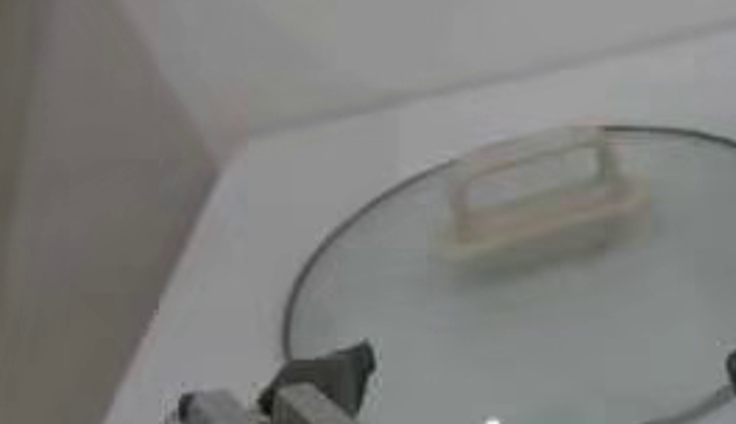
1. From the camera's point of view, how much farther is the spot at pixel (427, 271) than the spot at pixel (603, 313)?
around 7.2 centimetres
2. How distant is the lid near (558, 288) from the spot at pixel (561, 394)?
around 7.5 centimetres
3. Which is farther out, the lid near (558, 288) or the spot at pixel (62, 330)?
the spot at pixel (62, 330)
4. Depth estimate for the spot at pixel (561, 394), please.
around 38.5 centimetres
5. closer one? the spot at pixel (606, 9) / the spot at pixel (715, 308)
the spot at pixel (715, 308)
